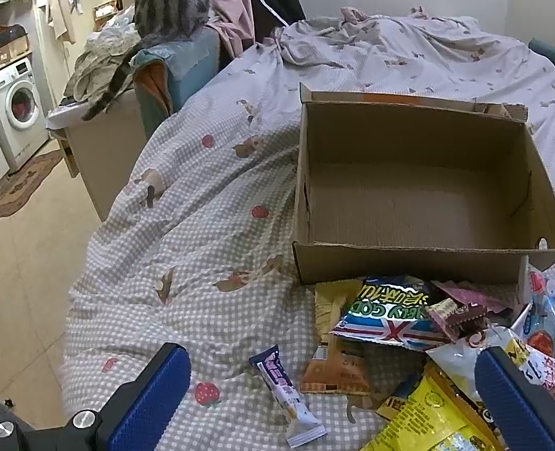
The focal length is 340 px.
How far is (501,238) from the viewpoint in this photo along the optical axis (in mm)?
352

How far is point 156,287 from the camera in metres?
0.362

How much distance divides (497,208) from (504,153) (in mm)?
78

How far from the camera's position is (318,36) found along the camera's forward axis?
1173 millimetres

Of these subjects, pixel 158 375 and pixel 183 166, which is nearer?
pixel 158 375

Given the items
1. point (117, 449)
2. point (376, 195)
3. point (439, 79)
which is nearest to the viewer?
point (117, 449)

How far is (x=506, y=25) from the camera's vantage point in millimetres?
1338

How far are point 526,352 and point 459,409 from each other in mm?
63

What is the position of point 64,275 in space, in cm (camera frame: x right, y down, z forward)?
(-88.4, 18.1, 116.5)

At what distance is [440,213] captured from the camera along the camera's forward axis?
15.01 inches

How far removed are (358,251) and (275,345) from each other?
10.5cm

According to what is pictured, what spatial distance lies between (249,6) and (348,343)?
1.273m

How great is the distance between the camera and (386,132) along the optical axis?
0.382 m

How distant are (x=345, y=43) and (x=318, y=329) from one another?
3.789ft

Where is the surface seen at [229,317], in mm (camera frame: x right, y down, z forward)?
(-48, 87, 313)

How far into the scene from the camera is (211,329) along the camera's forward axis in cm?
30.7

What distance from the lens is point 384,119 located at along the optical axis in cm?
36.4

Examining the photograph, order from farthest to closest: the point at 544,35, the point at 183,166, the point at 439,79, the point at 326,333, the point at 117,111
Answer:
the point at 544,35 > the point at 439,79 > the point at 117,111 > the point at 183,166 > the point at 326,333

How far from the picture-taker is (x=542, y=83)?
77.3cm

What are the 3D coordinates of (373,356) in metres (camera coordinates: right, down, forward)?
(0.081, 0.114, 0.266)

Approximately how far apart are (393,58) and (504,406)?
3.820 ft

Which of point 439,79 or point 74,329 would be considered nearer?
point 74,329

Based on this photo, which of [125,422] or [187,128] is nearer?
[125,422]
